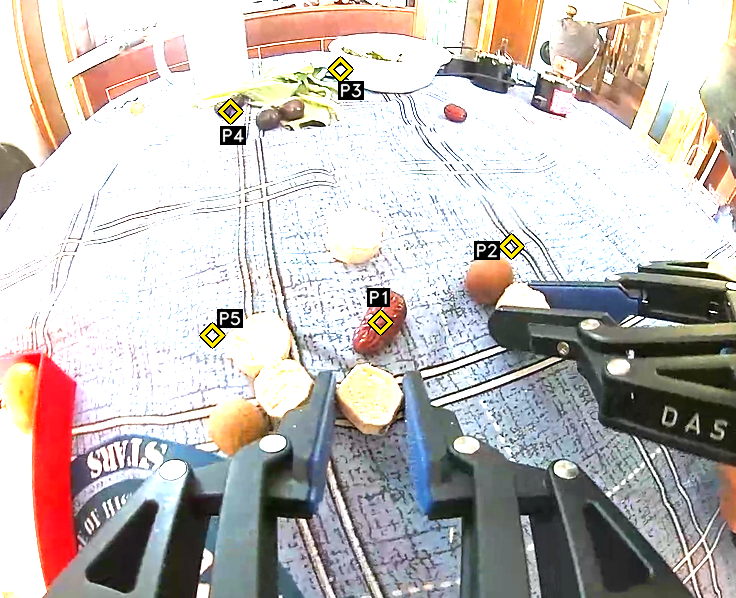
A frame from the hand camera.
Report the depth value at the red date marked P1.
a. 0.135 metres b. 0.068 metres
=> a
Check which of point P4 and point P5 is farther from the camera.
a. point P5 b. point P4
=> b
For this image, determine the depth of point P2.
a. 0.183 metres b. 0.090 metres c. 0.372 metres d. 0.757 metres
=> a
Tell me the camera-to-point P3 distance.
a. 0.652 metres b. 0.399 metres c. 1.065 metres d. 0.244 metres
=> b
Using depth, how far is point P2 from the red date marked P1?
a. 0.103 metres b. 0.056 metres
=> a
